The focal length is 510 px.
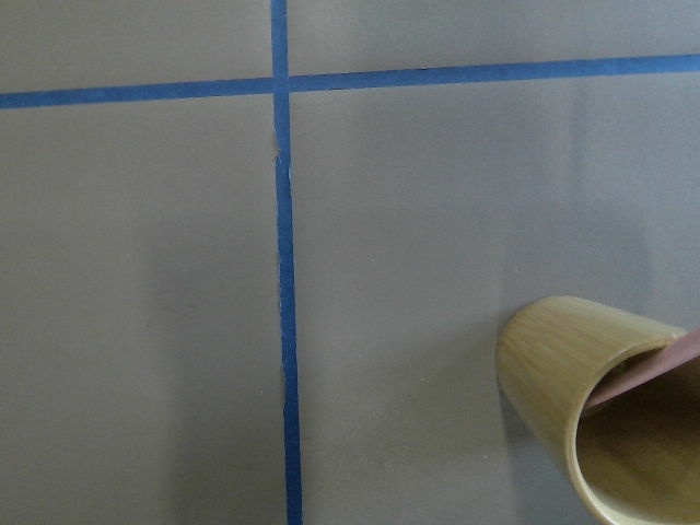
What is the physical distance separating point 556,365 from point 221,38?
272mm

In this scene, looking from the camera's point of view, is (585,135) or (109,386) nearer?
(585,135)

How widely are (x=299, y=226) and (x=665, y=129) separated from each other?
231 millimetres

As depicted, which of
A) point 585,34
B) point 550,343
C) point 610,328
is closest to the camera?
point 610,328

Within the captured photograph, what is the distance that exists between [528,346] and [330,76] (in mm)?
199

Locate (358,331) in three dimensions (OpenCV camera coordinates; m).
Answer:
(0.004, 0.045, 0.322)

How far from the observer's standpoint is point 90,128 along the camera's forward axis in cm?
32.7

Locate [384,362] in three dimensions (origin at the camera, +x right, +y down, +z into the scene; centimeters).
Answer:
(2.1, 6.5, 32.1)

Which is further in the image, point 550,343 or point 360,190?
point 360,190

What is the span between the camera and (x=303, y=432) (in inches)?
12.84

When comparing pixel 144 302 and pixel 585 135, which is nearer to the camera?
pixel 585 135

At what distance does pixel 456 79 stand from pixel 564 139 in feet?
0.249

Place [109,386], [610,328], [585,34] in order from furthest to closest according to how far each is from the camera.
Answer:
[109,386] → [585,34] → [610,328]

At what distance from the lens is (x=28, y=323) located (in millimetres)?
335

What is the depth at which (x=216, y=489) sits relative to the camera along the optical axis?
33.1cm

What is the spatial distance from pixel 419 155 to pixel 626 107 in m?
0.128

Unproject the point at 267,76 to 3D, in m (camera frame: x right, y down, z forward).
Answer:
(-0.053, -0.117, 0.319)

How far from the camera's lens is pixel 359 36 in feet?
1.033

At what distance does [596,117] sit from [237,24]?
230 millimetres

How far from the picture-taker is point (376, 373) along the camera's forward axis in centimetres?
32.2

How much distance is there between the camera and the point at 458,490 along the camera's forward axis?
32.1cm

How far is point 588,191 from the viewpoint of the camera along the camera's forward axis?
12.18 inches

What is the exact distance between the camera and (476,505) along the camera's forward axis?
321 mm
